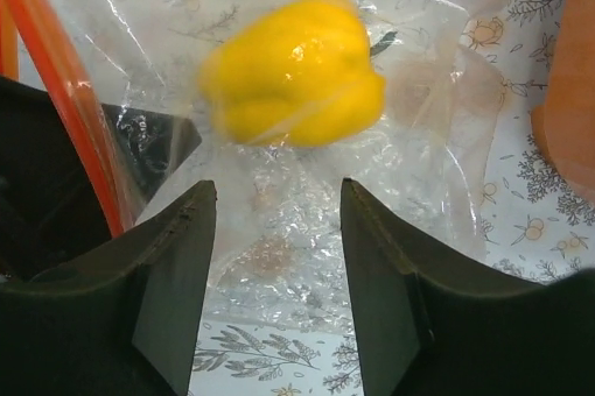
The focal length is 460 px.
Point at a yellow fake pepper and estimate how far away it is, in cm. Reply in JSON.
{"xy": [293, 80], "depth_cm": 20.9}
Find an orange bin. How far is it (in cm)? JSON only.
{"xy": [593, 125], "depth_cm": 22.0}
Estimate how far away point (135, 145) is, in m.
0.17
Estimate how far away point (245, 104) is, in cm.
22.4
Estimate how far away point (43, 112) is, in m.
0.14
